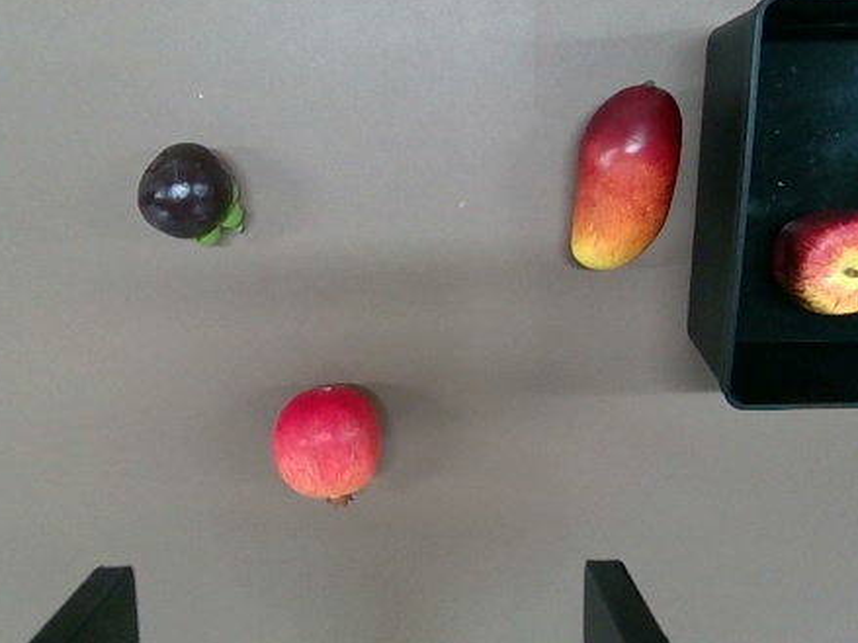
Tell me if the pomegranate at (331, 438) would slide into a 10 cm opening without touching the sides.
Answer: Yes.
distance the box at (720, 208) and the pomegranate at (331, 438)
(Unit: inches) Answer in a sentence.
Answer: A string stretched from the box at (720, 208) to the pomegranate at (331, 438) would measure 11 in.
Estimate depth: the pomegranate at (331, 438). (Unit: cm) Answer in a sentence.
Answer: The range from the camera to the pomegranate at (331, 438) is 51 cm.
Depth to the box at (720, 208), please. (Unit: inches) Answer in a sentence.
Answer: Along the camera's viewing axis, the box at (720, 208) is 18 in out.
